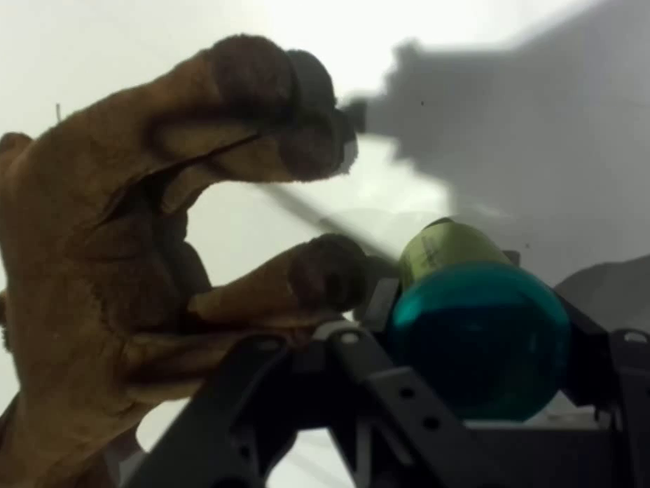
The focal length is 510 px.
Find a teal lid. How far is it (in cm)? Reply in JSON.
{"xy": [478, 331], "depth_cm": 13.8}
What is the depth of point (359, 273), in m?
0.197
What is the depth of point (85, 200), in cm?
15.7
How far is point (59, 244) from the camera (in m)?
0.162
